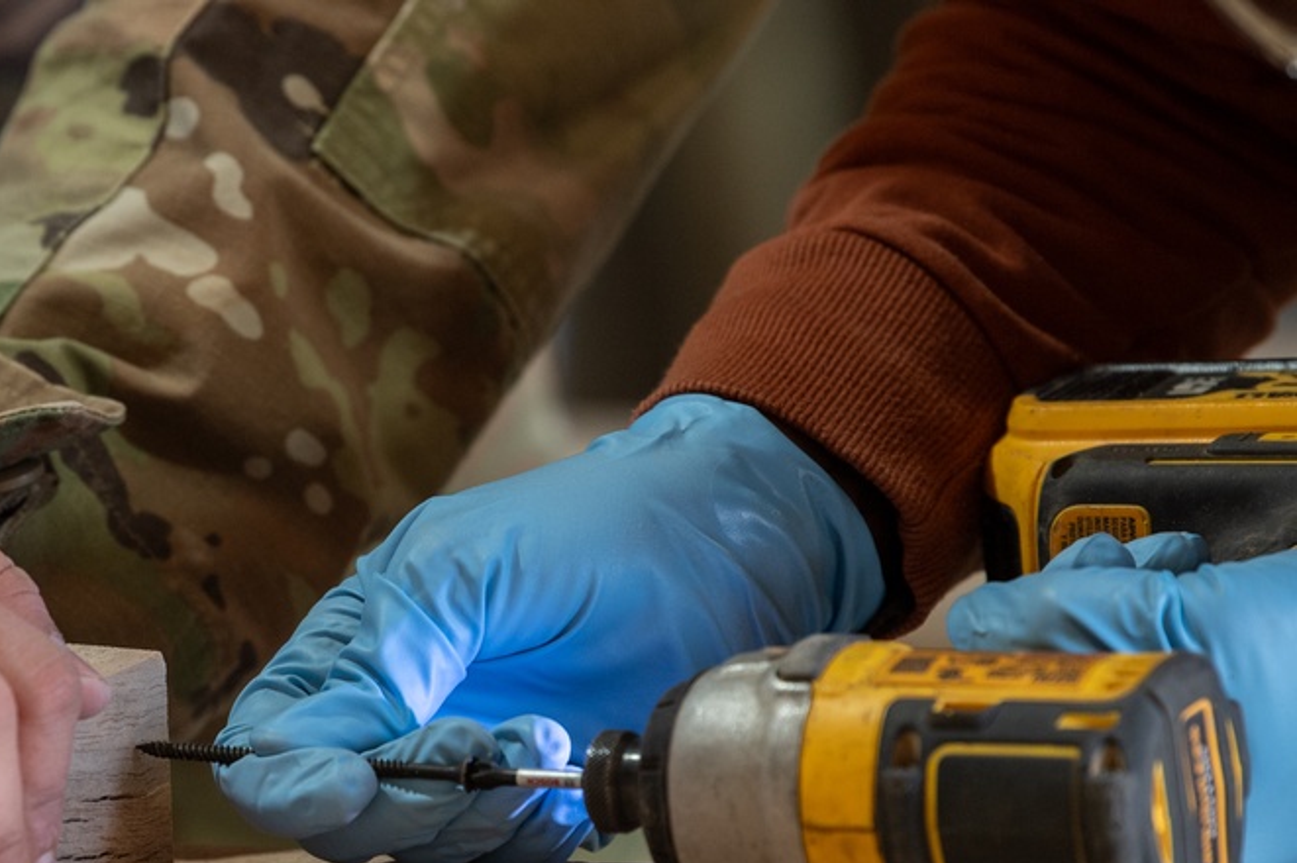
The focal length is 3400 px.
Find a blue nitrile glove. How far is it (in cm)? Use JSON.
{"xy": [542, 632], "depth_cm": 70.7}
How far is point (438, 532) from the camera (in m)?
0.707
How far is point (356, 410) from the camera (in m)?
0.852
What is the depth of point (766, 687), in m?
0.594
